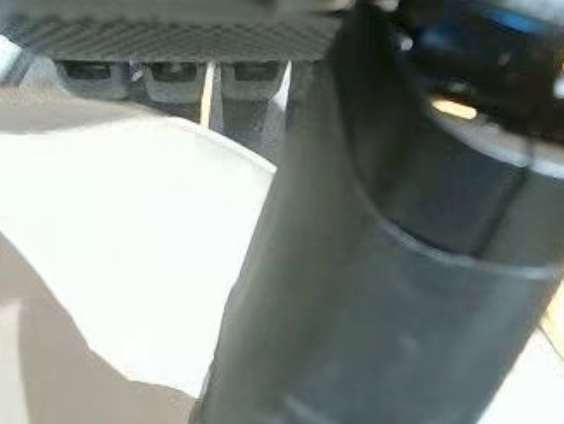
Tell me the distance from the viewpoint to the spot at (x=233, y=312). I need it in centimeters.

Approximately 7.4 centimeters.

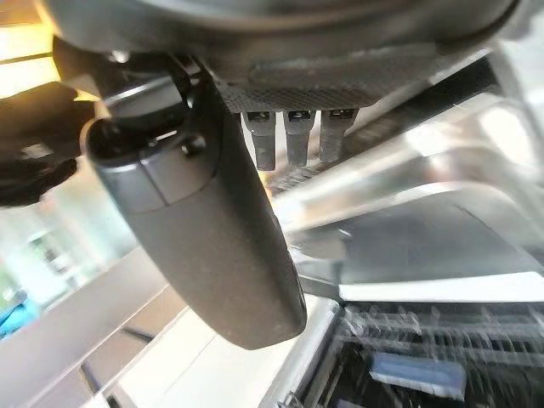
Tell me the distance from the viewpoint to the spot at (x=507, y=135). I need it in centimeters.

Approximately 16.5 centimeters.

